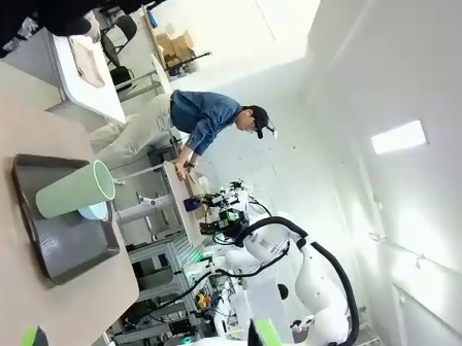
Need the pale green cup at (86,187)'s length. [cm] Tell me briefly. around 17.2 cm
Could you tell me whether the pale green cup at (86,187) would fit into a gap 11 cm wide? yes
